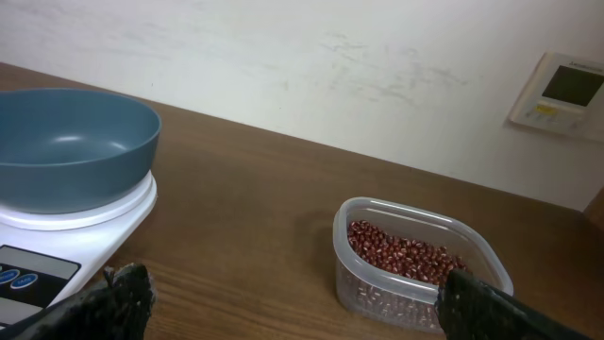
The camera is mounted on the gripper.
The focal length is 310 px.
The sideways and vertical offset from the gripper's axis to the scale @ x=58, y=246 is 0.21 m to the left and 0.10 m down.
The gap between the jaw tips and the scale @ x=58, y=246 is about 0.27 m.
